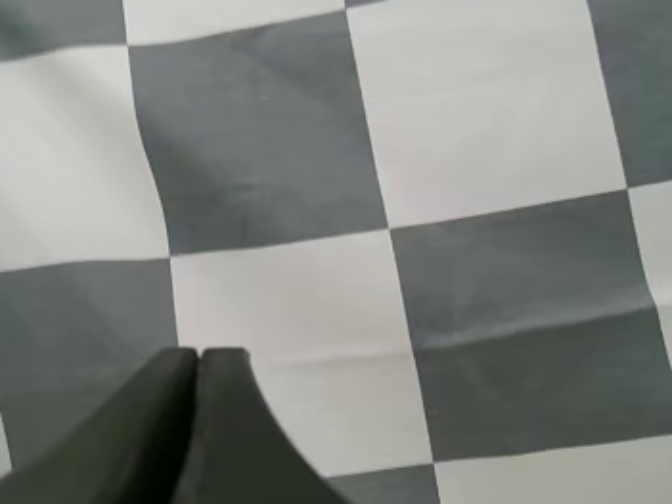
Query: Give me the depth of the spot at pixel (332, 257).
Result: 506 mm
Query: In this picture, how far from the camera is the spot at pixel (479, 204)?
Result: 503 mm
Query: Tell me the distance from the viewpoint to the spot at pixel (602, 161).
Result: 497 mm
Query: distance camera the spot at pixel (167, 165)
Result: 513 mm
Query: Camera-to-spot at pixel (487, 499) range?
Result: 497 mm
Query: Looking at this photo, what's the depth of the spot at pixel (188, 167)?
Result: 512 mm
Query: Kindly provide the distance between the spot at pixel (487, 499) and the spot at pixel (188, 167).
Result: 294 mm
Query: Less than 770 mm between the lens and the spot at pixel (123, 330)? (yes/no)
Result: Yes
